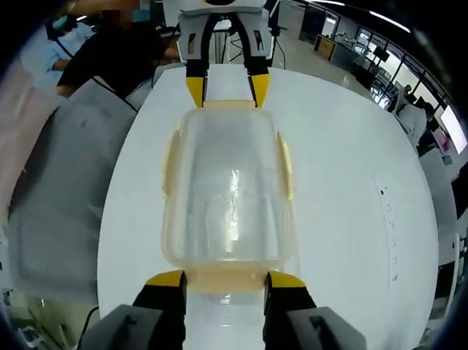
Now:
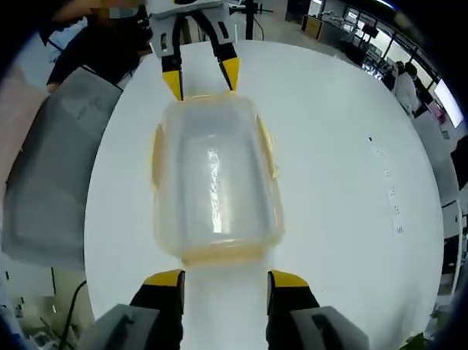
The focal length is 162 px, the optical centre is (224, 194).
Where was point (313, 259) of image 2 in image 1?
hidden
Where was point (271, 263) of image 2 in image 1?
hidden
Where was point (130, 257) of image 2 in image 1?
hidden
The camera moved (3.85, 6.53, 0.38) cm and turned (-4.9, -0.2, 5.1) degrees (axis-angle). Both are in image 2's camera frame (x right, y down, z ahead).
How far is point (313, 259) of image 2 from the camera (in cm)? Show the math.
In image 1: hidden, so can't triangulate
Depth by eye ≈ 17.9 cm
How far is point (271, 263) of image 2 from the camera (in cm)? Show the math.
In image 1: hidden, so can't triangulate
Depth by eye ≈ 18.1 cm
